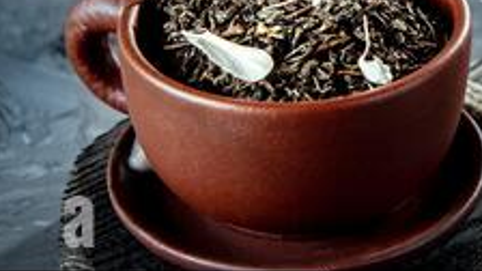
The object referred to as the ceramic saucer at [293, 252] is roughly 9.1 cm long.
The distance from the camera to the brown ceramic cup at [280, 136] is 54.0 cm.
